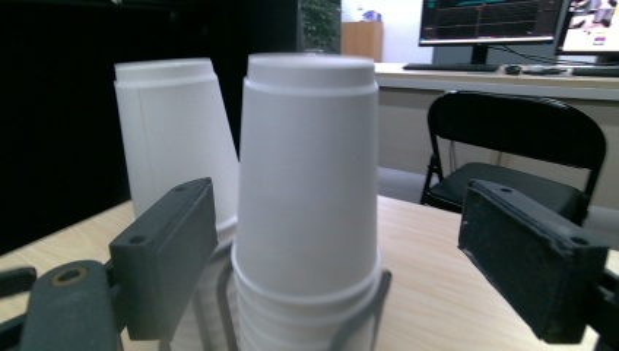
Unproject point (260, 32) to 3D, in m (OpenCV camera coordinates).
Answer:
(-0.173, -0.508, 1.133)

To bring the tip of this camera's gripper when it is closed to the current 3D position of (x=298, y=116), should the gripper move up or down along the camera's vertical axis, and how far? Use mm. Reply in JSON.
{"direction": "up", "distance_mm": 30}

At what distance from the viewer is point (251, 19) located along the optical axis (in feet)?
3.657

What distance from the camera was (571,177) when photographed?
1226 mm

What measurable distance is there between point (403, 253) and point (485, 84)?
1152 mm

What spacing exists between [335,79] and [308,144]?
2.7cm

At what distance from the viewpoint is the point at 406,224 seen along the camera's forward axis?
18.68 inches

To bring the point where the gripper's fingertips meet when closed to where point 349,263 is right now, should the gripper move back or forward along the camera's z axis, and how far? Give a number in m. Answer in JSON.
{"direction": "forward", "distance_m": 0.043}

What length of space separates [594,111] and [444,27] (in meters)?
0.782

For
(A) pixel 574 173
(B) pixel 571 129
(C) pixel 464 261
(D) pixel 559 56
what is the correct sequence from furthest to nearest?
(D) pixel 559 56 > (A) pixel 574 173 > (B) pixel 571 129 > (C) pixel 464 261

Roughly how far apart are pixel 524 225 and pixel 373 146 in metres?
0.079

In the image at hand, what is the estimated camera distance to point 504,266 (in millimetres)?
79

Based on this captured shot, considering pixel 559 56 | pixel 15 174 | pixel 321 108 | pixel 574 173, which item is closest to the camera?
pixel 321 108

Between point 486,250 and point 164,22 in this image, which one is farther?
point 164,22

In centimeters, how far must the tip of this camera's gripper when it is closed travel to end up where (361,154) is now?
3.3

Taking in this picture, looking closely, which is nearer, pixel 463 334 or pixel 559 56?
pixel 463 334

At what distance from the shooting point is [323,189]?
135 mm

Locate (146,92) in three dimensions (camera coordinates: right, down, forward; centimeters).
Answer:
(-9.1, -4.6, 17.8)

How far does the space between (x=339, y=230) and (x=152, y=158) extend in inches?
4.87

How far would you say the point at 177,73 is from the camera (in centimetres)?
18.2

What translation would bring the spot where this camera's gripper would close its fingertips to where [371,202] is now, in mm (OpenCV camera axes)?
(22, 7, 42)

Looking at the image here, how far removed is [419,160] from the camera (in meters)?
1.552

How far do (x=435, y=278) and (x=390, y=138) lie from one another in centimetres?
128.4

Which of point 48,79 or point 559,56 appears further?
point 559,56

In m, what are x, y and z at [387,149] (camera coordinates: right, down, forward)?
(0.402, -0.129, 1.623)

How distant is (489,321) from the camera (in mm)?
312

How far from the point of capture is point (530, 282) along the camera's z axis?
71 millimetres
